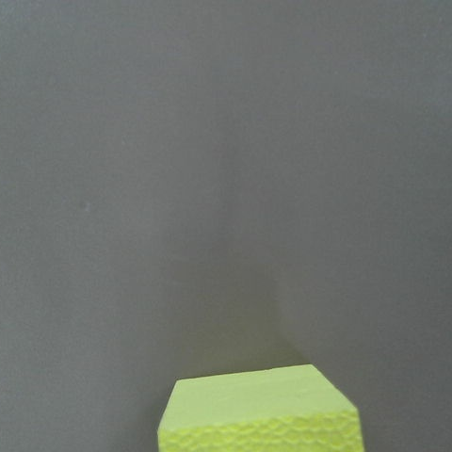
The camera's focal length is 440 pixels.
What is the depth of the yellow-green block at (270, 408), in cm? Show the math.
Real size: about 6.5 cm
Edges: (166, 408), (355, 408)
Size in pixels = 355 - 166 = 189 px
Depth = focal length * real size / size in pixels = 440 * 6.5 / 189 = 15.1 cm
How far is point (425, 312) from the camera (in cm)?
19.6
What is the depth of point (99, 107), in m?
0.214
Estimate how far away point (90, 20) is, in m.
0.218
